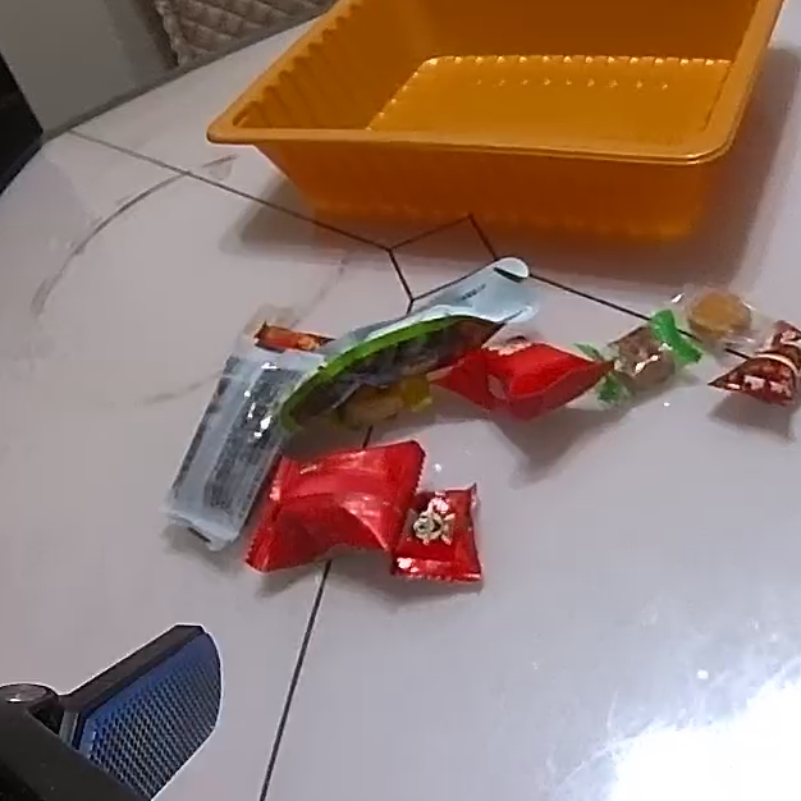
Question: need width of the red packet at <343, 500>
Use a full sentence.
Answer: The red packet at <343, 500> is roughly 34 mm across.

Question: Find the depth of the red packet at <343, 500>. Use a full sentence.
Answer: From the viewpoint of this photo, the red packet at <343, 500> is 336 mm away.

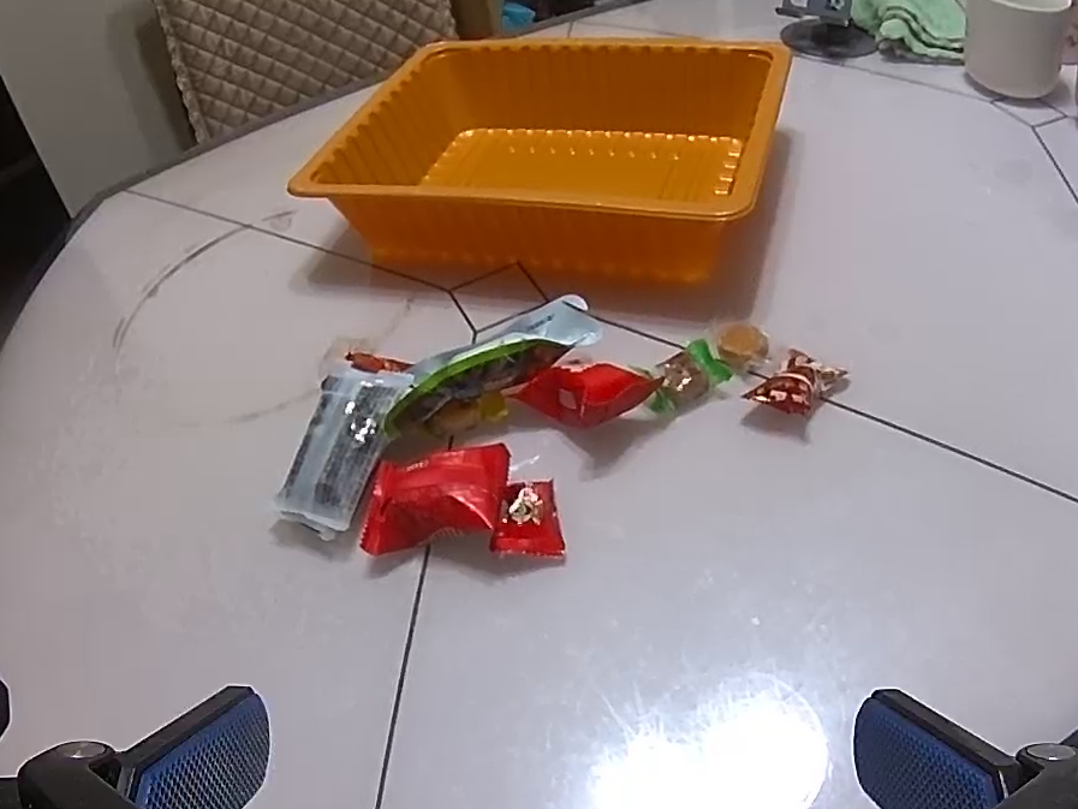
Question: need width of the red candy at <446, 492>
Use a full sentence.
Answer: The red candy at <446, 492> is roughly 35 mm across.

Question: Find the depth of the red candy at <446, 492>. Use a full sentence.
Answer: From the viewpoint of this photo, the red candy at <446, 492> is 379 mm away.

